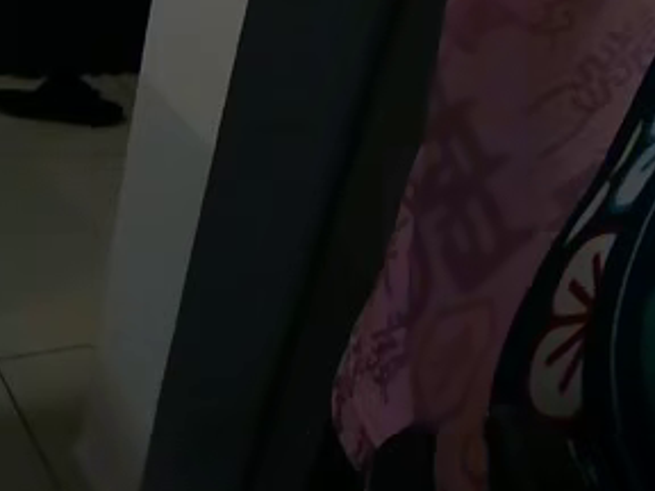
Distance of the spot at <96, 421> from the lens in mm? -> 890 mm
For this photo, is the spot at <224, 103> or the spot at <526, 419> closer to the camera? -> the spot at <526, 419>
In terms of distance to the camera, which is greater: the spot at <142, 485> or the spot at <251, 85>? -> the spot at <142, 485>
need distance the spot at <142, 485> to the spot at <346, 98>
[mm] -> 410 mm
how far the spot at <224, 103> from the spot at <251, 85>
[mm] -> 24 mm
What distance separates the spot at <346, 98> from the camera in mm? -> 715 mm
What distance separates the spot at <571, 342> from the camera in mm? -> 103 mm
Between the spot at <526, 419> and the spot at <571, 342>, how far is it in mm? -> 17 mm
